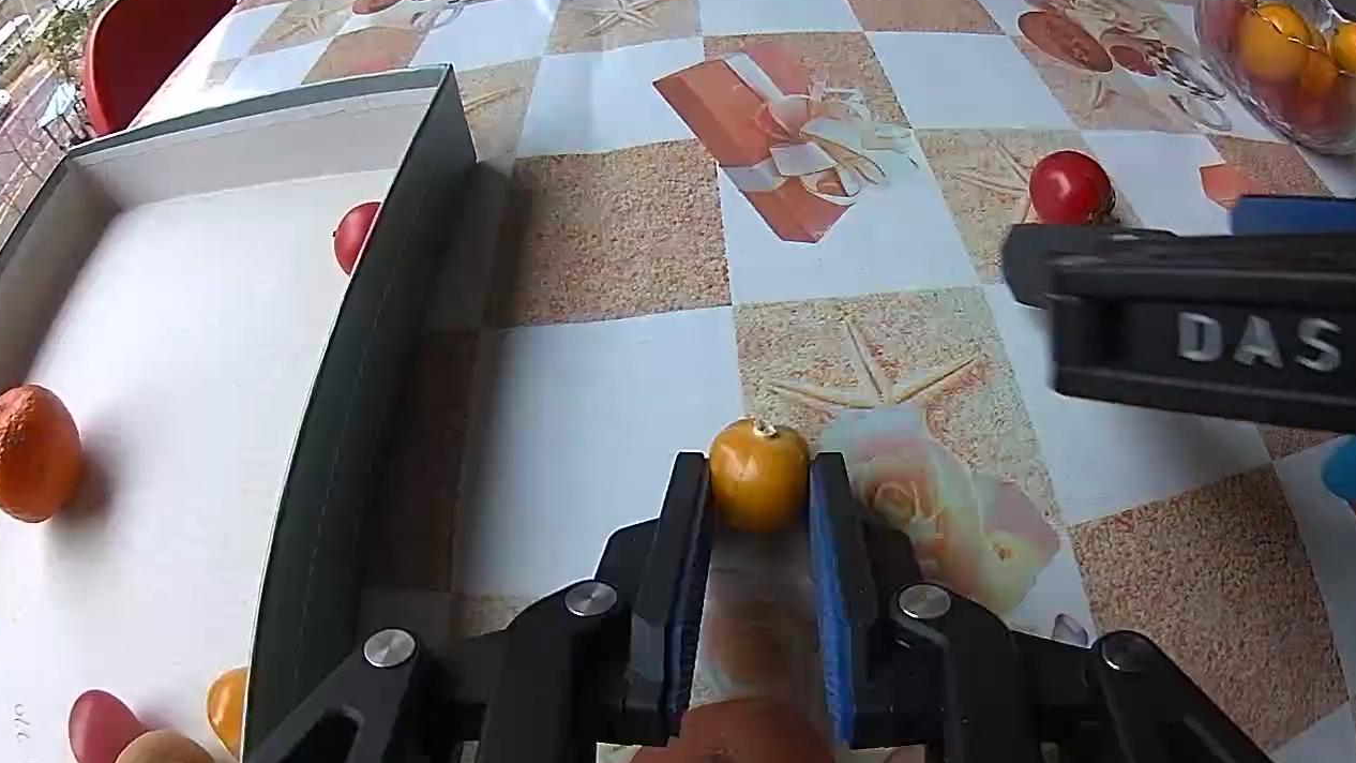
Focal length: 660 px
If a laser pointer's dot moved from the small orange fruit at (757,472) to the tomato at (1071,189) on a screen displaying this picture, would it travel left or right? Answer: right
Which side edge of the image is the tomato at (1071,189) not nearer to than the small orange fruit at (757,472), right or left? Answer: left
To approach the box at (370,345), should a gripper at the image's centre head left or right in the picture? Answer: left
